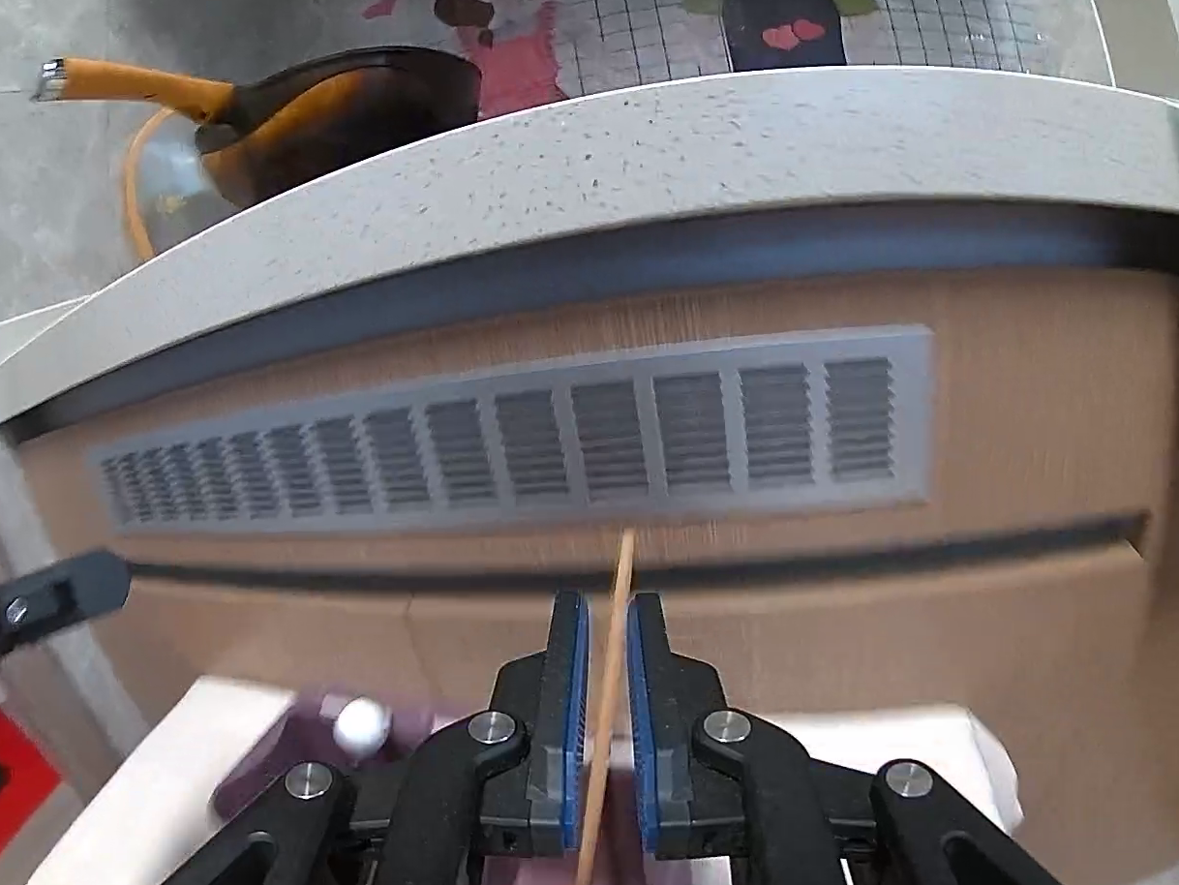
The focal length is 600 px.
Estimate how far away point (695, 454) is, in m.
0.27
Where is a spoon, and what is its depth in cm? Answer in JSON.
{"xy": [359, 725], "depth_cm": 22.6}
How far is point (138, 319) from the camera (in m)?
0.28
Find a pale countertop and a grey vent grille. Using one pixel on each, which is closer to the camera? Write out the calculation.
Pale countertop: at (609, 139), depth ≈ 20.2 cm
Grey vent grille: at (531, 440), depth ≈ 28.1 cm
Depths: 20.2 < 28.1
Answer: pale countertop
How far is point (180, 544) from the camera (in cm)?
37.1
